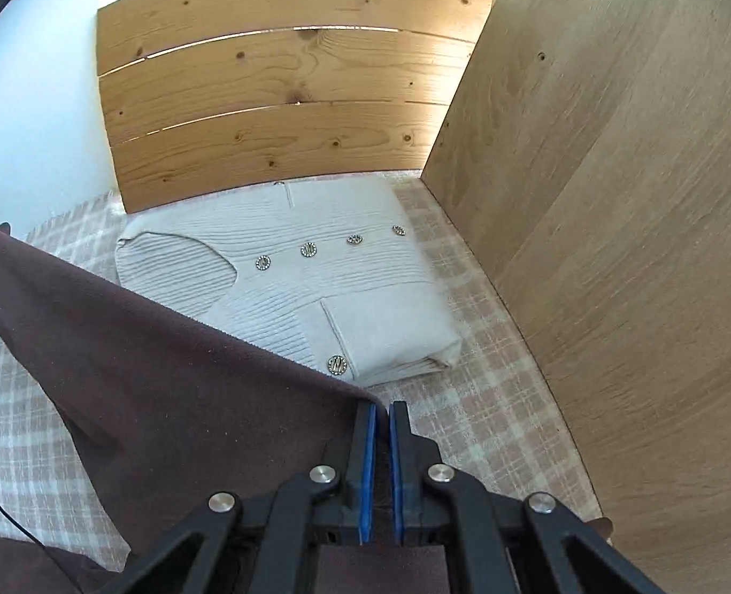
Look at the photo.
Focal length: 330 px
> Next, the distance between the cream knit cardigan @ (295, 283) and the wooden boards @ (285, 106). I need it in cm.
20.8 centimetres
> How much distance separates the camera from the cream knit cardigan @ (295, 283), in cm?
Roughly 23.6 centimetres from the viewpoint.
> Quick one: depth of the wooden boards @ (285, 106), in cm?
I'd say 30.2 centimetres.
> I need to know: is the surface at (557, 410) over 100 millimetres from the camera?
Yes
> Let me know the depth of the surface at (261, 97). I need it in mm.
About 286 millimetres from the camera.
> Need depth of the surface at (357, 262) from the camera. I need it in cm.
That's 24.6 centimetres.
